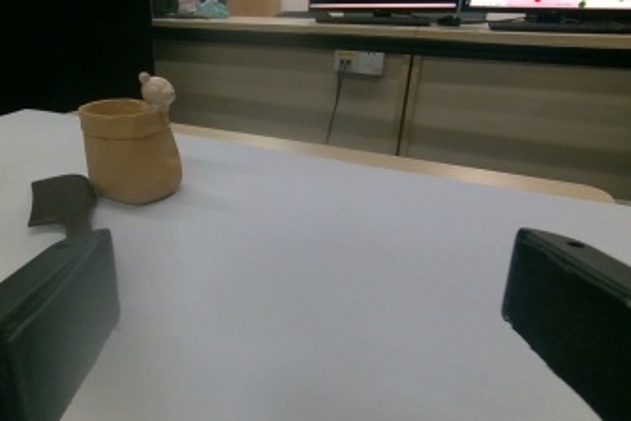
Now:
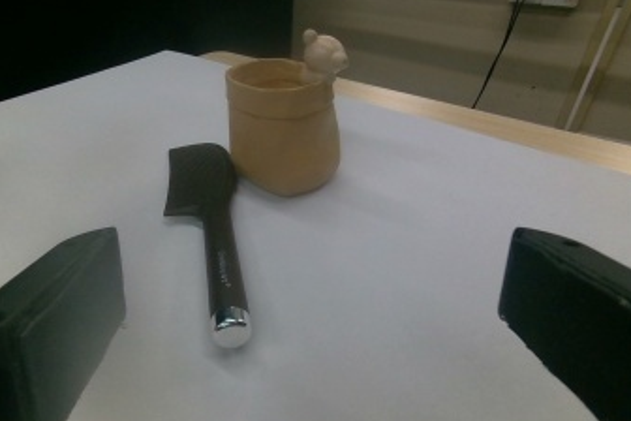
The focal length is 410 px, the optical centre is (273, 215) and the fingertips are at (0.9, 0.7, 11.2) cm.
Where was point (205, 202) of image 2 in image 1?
[67, 212]
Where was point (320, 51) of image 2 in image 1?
[152, 88]
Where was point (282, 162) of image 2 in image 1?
[132, 175]
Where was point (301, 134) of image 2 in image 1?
[145, 150]
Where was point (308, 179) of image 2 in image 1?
[156, 187]
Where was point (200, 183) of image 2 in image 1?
[61, 201]
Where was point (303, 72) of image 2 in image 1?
[143, 105]
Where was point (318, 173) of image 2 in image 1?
[164, 183]
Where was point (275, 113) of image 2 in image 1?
[122, 135]
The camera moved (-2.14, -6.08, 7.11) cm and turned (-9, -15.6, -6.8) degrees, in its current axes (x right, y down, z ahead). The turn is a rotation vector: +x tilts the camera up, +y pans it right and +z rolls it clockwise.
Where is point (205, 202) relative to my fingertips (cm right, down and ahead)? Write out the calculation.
Match in image 1: (67, 212)
Lens distortion: small
With the camera's turn undone = (67, 212) rotated by (9, 15.6, 6.8) degrees = (196, 134)
Disparity in y = 134 − 202 = -68 px
Pixels from centre = 134 − 215 = -81 px
Depth = (focal length × move down − pixels from centre × move ahead) ÷ disparity = (410 × (-6.08) − (-81) × 7.11) ÷ (-68) = (-2492.8 − (-575.91)) ÷ (-68) = -1916.89 ÷ (-68) = 28.2 cm
Right of the camera = (x − centre x) × depth ÷ focal length = (205 − 273) × 28.2 ÷ 410 = -4.7 cm
Down from the camera = (y − centre y) × depth ÷ focal length = (202 − 215) × 28.2 ÷ 410 = -0.9 cm
Offset = (right, down, depth) − fingertips = (-4.7, -0.9, 28.2) − (0.9, 0.7, 11.2) = (-5.6, -1.6, 17.0) cm
Is that point where the fingertips would close? no
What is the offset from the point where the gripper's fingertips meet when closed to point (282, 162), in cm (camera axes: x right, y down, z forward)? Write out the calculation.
Match in image 1: (132, 175)
Lens distortion: small
With the camera's turn undone = (132, 175) rotated by (9, 15.6, 6.8) degrees = (256, 102)
Disparity in y = 102 − 162 = -60 px
Pixels from centre = 102 − 215 = -113 px
Depth = (focal length × move down − pixels from centre × move ahead) ÷ disparity = (410 × (-6.08) − (-113) × 7.11) ÷ (-60) = (-2492.8 − (-803.43)) ÷ (-60) = -1689.37 ÷ (-60) = 28.2 cm
Right of the camera = (x − centre x) × depth ÷ focal length = (282 − 273) × 28.2 ÷ 410 = 0.6 cm
Down from the camera = (y − centre y) × depth ÷ focal length = (162 − 215) × 28.2 ÷ 410 = -3.6 cm
Offset = (right, down, depth) − fingertips = (0.6, -3.6, 28.2) − (0.9, 0.7, 11.2) = (-0.3, -4.3, 17.0) cm
Is that point where the fingertips would close? no
